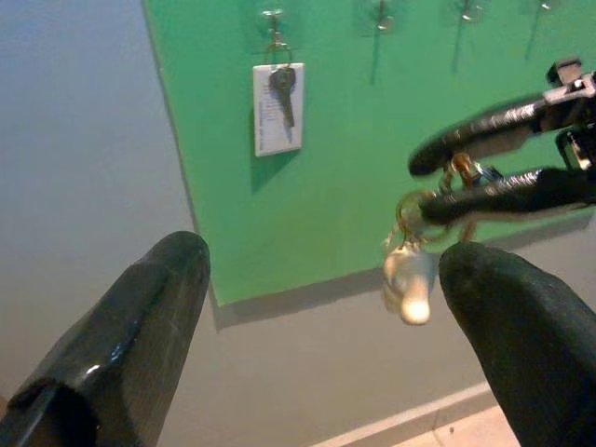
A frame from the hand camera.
Q: Need depth of the hook at (273, 21) from the camera. Use millimetres. Answer in a sentence.
A: The estimated depth of the hook at (273, 21) from the camera is 330 mm.
Q: Need depth of the surface at (327, 34) from the camera. Use millimetres. Answer in a sentence.
A: The estimated depth of the surface at (327, 34) from the camera is 350 mm.
Q: Need depth of the surface at (509, 415) from the camera. Use millimetres. Answer in a sentence.
A: The estimated depth of the surface at (509, 415) from the camera is 75 mm.
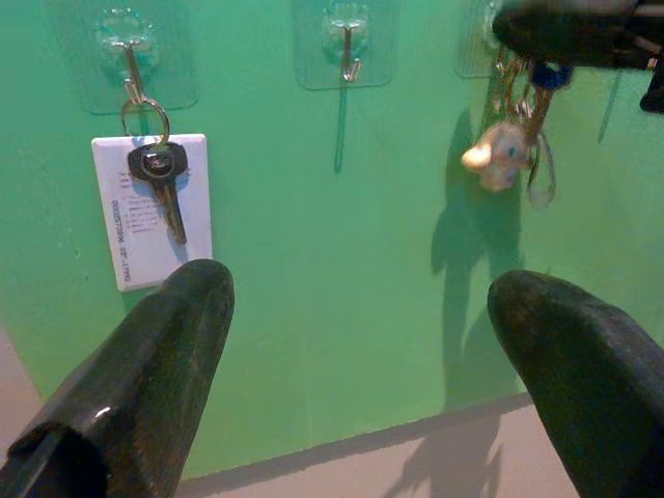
Q: Need depth of the surface at (434, 357) from the camera. Use millimetres. Answer in a sentence.
A: The estimated depth of the surface at (434, 357) from the camera is 357 mm.
Q: Need depth of the keys at (514, 145) from the camera. Use millimetres. Answer in a sentence.
A: The estimated depth of the keys at (514, 145) from the camera is 238 mm.
Q: Need depth of the surface at (89, 118) from the camera. Use millimetres. Answer in a sentence.
A: The estimated depth of the surface at (89, 118) from the camera is 197 mm.
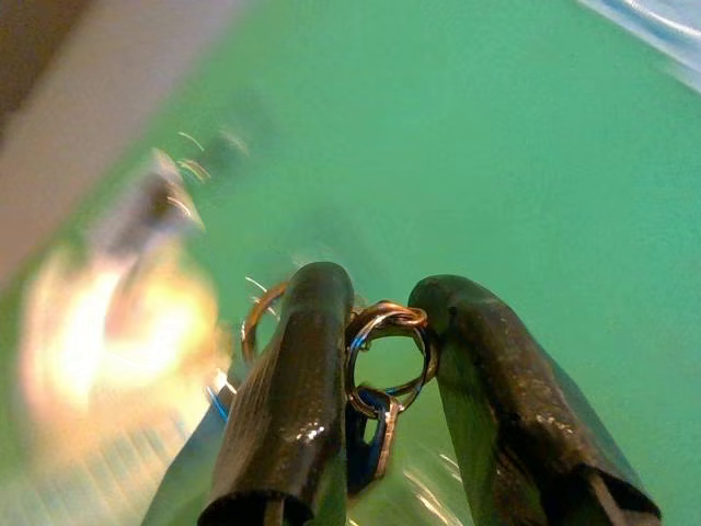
Q: Need depth of the surface at (635, 21) from the camera. Use millimetres. Answer in a sentence.
A: The estimated depth of the surface at (635, 21) from the camera is 194 mm.
Q: Need depth of the surface at (381, 423) from the camera. Use millimetres. Answer in a sentence.
A: The estimated depth of the surface at (381, 423) from the camera is 94 mm.
Q: Need depth of the surface at (468, 313) from the camera. Use millimetres. Answer in a sentence.
A: The estimated depth of the surface at (468, 313) from the camera is 79 mm.
